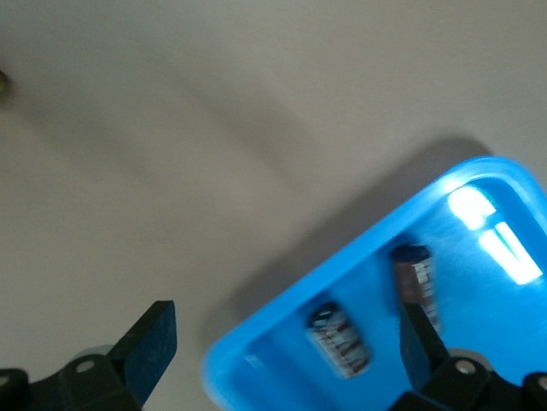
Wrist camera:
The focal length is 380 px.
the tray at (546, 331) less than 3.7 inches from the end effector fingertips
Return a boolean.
false
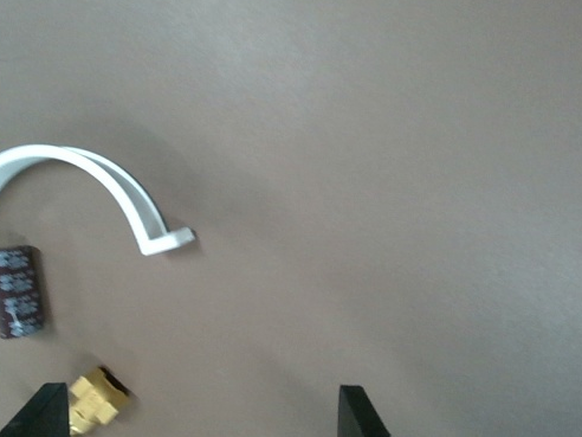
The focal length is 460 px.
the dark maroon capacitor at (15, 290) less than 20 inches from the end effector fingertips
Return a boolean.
true
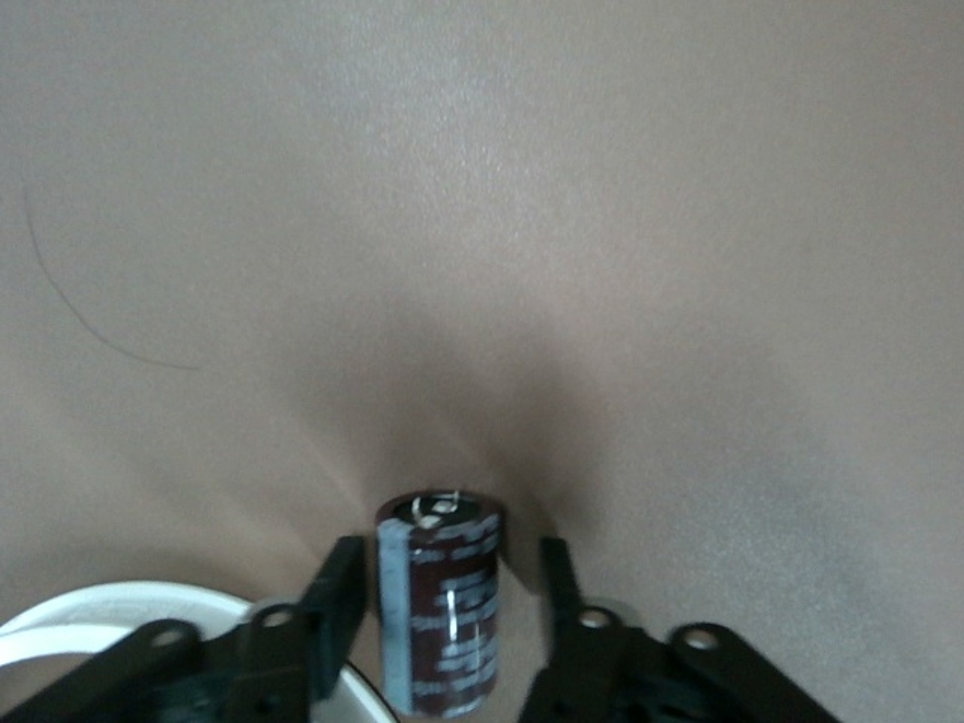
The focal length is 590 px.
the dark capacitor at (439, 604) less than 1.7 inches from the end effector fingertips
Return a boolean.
true
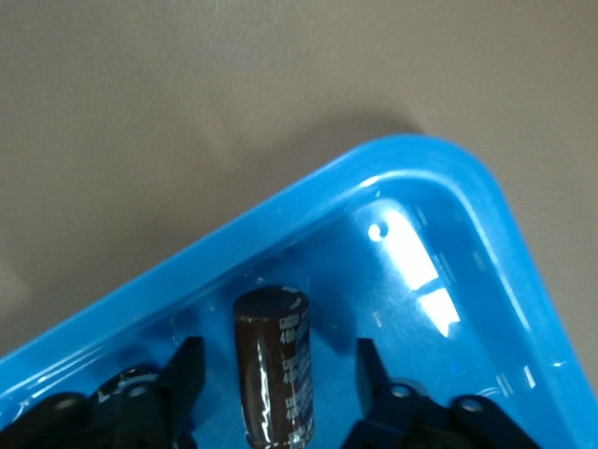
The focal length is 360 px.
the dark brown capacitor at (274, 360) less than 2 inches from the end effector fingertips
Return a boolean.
true
